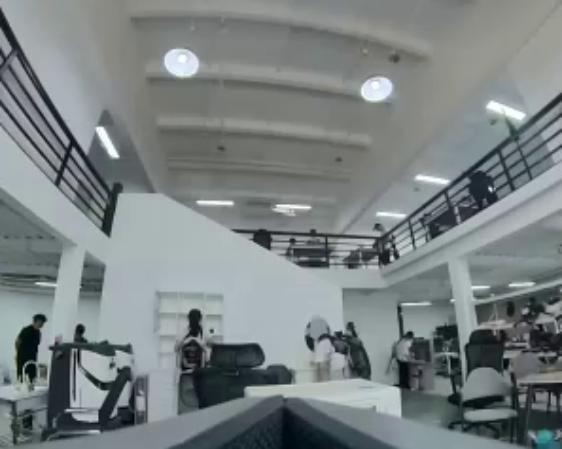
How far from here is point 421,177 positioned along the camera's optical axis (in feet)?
24.674

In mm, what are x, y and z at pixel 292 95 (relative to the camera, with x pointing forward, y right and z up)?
(6328, 254, 2946)

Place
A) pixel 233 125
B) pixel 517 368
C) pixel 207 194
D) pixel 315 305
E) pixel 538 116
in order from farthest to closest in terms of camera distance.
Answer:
pixel 207 194, pixel 233 125, pixel 315 305, pixel 538 116, pixel 517 368

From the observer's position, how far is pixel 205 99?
249.11 inches

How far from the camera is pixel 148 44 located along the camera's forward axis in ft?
16.061

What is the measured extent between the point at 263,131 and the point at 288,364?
17.521 feet

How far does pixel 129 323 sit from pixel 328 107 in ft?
20.241

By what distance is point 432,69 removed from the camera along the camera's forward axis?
5144mm

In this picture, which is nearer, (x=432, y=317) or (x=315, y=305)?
(x=315, y=305)

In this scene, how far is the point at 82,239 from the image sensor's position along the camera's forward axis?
3723 millimetres

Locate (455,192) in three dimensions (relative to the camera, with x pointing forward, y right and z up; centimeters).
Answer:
(514.8, 341.7, 68.3)

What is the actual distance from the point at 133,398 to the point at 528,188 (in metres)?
6.033

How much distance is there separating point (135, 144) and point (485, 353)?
7207 mm

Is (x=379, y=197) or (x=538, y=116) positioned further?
(x=379, y=197)

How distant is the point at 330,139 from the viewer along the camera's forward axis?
285.46 inches

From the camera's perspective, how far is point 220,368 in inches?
61.37

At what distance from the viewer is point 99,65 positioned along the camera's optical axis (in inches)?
153.78

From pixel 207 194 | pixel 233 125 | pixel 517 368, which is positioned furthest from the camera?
pixel 207 194

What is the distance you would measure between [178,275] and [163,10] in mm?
4558

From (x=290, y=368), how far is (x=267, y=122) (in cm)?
567.2

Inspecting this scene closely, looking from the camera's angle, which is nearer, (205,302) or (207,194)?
(205,302)

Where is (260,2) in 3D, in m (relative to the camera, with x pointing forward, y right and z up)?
(4.318, -0.357, 3.808)

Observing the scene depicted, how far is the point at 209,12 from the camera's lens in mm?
4269
